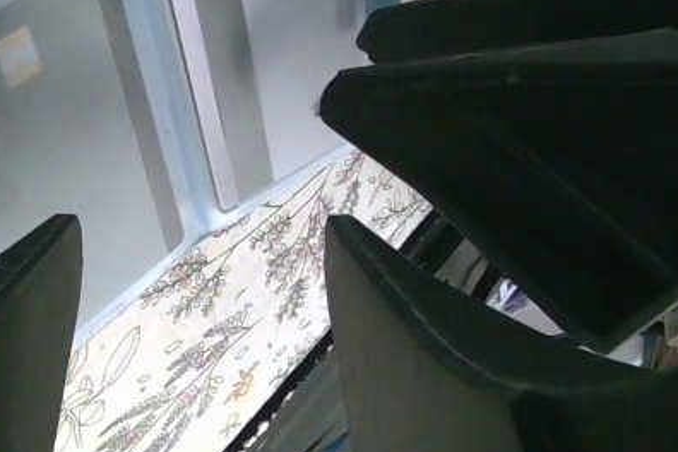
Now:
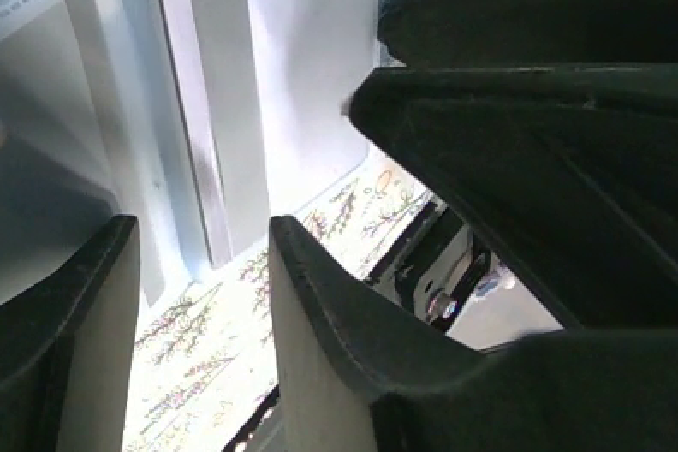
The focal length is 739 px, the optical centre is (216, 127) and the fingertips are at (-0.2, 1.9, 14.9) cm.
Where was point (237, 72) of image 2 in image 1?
[230, 33]
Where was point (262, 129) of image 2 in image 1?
[254, 89]
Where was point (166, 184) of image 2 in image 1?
[176, 131]
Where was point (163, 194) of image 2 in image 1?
[174, 141]
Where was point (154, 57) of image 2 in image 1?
[160, 16]
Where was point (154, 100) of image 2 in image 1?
[162, 54]
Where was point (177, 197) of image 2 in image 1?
[186, 145]
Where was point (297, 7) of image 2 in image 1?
out of view
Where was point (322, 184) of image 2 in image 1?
[315, 155]
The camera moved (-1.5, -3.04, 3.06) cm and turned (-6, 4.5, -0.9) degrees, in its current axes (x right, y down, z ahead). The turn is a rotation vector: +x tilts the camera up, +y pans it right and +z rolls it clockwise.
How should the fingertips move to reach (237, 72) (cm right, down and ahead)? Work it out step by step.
Match in image 1: (230, 33)
Lens distortion: small
Without the rotation = (230, 33) rotated by (6, -4.5, 0.9) degrees = (174, -47)
Parallax in y = -47 - 72 = -119 px
Pixels from centre = -47 - 127 = -174 px
Depth = (focal length × move down - pixels from centre × move ahead) / parallax = (739 × (-3.04) - (-174) × 3.06) / (-119) = (-2246.56 - (-532.44)) / (-119) = -1714.12 / (-119) = 14.4 cm
Right of the camera = (x - centre x) × depth / focal length = (237 - 216) × 14.4 / 739 = 0.4 cm
Down from the camera = (y - centre y) × depth / focal length = (72 - 127) × 14.4 / 739 = -1.1 cm
From the fingertips = (right, down, depth) - fingertips = (0.4, -1.1, 14.4) - (-0.2, 1.9, 14.9) = (0.6, -3.0, -0.5) cm
Between the fingers? no
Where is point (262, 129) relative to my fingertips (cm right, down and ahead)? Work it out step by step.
Match in image 1: (254, 89)
Lens distortion: small
Without the rotation = (254, 89) rotated by (6, -4.5, 0.9) degrees = (197, 11)
Parallax in y = 11 - 129 = -118 px
Pixels from centre = 11 - 127 = -116 px
Depth = (focal length × move down - pixels from centre × move ahead) / parallax = (739 × (-3.04) - (-116) × 3.06) / (-118) = (-2246.56 - (-354.96)) / (-118) = -1891.6 / (-118) = 16.0 cm
Right of the camera = (x - centre x) × depth / focal length = (262 - 216) × 16.0 / 739 = 1.0 cm
Down from the camera = (y - centre y) × depth / focal length = (129 - 127) × 16.0 / 739 = 0.0 cm
From the fingertips = (right, down, depth) - fingertips = (1.0, 0.0, 16.0) - (-0.2, 1.9, 14.9) = (1.2, -1.9, 1.1) cm
Between the fingers? no
